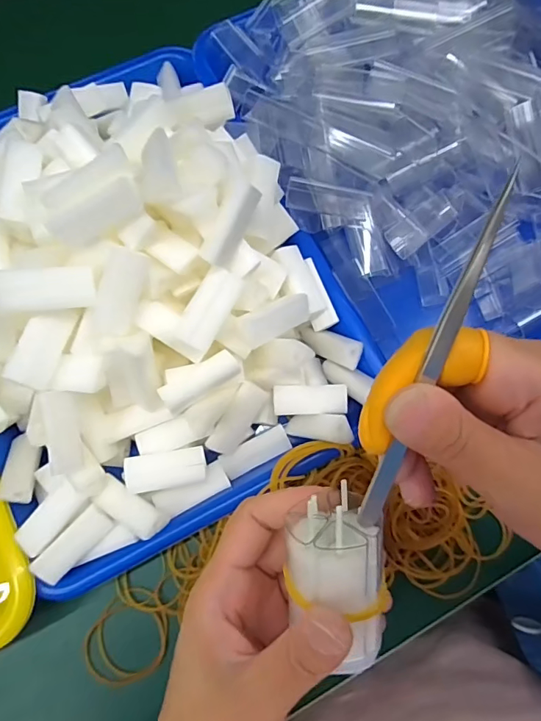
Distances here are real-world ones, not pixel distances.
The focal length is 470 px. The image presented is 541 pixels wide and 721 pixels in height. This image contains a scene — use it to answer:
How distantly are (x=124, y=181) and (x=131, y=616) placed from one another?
0.841ft

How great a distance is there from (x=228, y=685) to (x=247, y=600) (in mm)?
33

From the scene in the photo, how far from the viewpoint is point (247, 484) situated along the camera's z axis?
0.975ft

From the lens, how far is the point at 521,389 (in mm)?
151

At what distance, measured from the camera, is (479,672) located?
0.272 meters

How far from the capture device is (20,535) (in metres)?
0.275

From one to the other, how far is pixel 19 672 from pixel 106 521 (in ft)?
0.384

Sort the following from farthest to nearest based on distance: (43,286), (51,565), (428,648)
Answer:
(428,648)
(51,565)
(43,286)

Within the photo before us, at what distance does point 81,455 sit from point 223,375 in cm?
9.1

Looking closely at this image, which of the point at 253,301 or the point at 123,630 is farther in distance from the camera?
the point at 123,630

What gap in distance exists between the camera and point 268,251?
288mm

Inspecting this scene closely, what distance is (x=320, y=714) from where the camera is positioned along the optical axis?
0.283m

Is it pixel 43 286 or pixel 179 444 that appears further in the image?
pixel 179 444

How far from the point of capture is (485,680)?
10.39 inches

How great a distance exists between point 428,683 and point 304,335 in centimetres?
22.6

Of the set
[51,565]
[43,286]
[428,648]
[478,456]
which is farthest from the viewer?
[428,648]

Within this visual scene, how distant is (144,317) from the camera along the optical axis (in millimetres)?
263

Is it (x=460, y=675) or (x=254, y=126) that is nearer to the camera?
(x=460, y=675)

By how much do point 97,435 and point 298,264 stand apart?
0.522ft

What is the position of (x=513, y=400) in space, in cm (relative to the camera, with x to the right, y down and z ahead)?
(8.3, 1.4, 15.4)

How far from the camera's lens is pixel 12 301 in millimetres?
244

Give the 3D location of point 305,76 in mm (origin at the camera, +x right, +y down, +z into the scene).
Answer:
(25, -201, 329)

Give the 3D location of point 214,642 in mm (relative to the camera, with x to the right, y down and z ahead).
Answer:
(-23, 116, 194)
